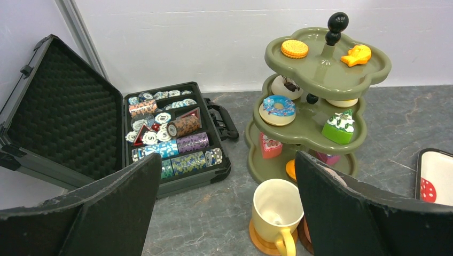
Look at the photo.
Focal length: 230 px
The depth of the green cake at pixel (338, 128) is 39.6 cm.
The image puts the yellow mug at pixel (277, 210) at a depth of 41.9 cm.
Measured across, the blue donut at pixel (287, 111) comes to 6.0 cm.
